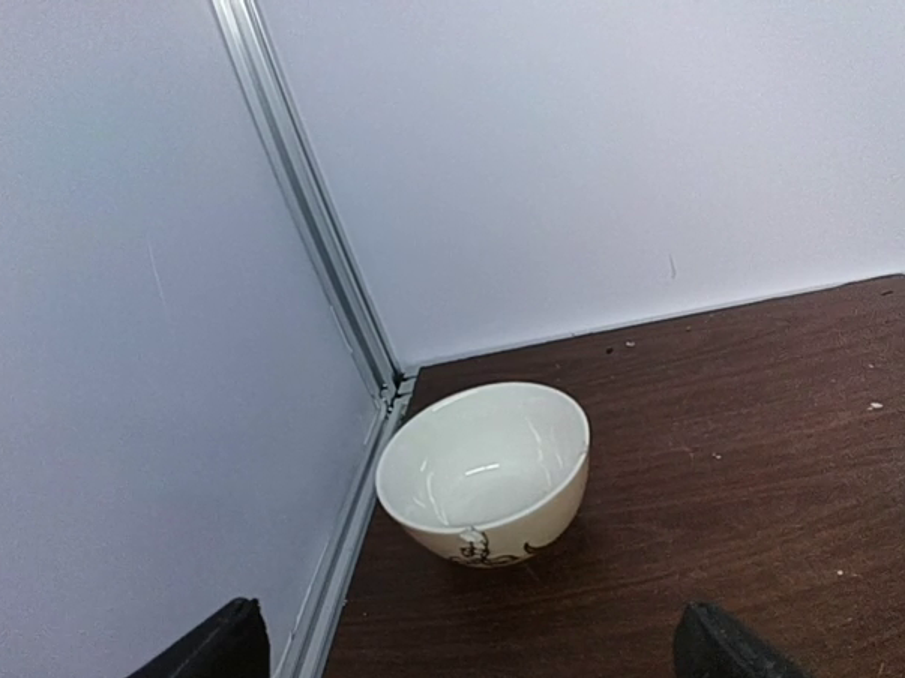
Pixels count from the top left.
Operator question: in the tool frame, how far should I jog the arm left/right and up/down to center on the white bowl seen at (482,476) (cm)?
right by 0.5, then down by 9.7
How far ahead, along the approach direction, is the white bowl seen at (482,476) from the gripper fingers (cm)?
19.2
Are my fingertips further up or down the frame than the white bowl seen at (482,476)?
down
